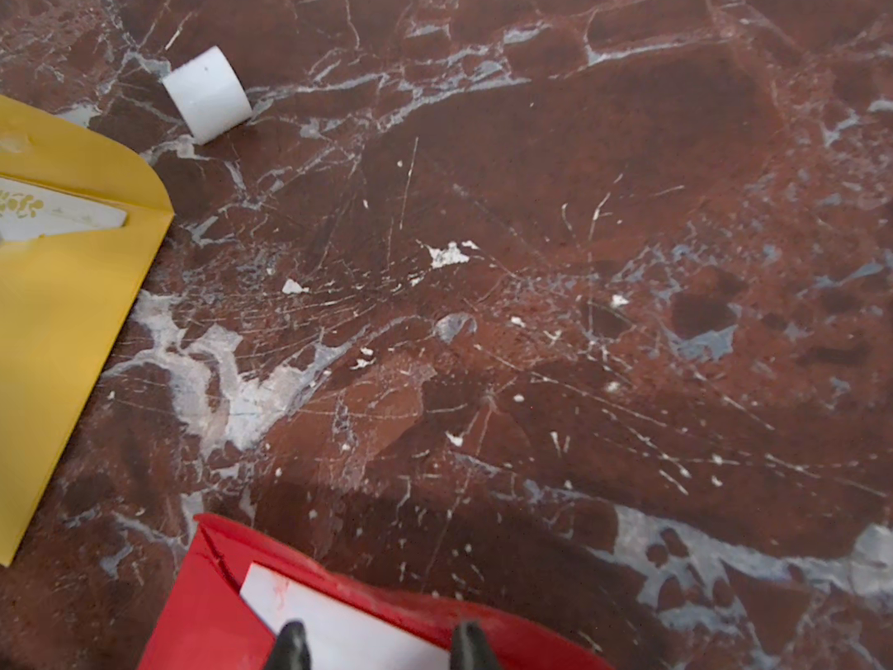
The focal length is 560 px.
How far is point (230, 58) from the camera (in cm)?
22.2
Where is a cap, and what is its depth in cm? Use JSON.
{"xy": [207, 104], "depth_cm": 18.8}
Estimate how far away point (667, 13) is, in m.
0.204
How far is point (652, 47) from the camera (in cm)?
19.9
